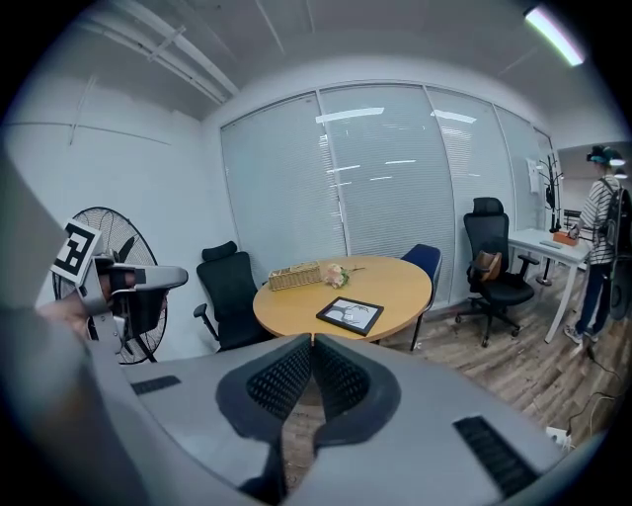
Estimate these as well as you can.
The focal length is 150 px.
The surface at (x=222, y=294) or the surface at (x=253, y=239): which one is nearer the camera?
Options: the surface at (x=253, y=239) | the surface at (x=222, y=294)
the surface at (x=222, y=294)
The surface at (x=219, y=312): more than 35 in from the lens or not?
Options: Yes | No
Yes
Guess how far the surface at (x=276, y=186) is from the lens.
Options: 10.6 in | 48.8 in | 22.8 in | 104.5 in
48.8 in
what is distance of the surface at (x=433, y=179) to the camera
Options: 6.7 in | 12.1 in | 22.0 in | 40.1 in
40.1 in
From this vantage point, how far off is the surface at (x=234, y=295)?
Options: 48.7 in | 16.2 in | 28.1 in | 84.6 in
48.7 in
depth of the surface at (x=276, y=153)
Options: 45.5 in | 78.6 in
45.5 in
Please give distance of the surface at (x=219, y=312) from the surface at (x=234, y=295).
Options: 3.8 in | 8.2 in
8.2 in
